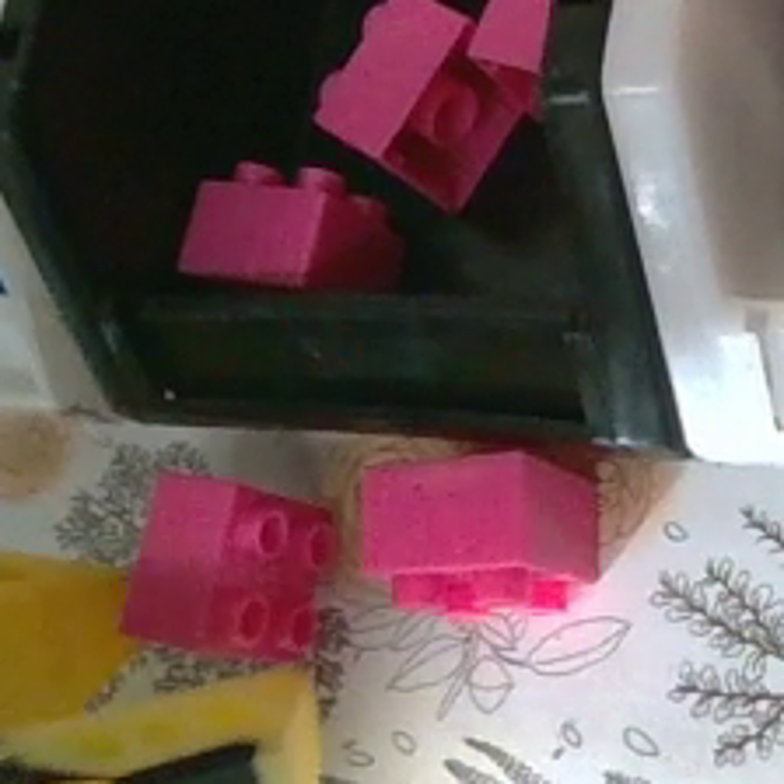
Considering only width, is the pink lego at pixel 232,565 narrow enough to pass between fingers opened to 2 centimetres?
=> Nope.
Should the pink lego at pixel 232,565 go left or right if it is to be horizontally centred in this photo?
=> right
